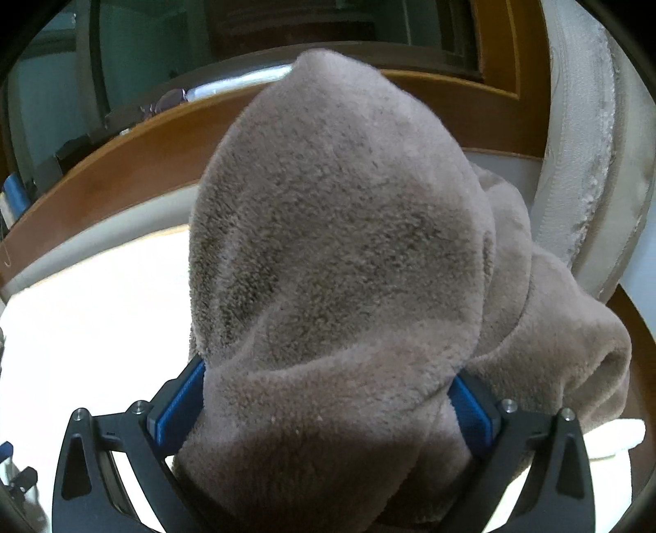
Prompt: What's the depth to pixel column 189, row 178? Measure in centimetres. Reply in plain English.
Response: Its depth is about 28 centimeters.

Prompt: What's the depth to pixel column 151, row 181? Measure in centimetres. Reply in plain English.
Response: Its depth is about 26 centimeters.

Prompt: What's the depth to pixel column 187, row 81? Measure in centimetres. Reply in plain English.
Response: Its depth is about 26 centimeters.

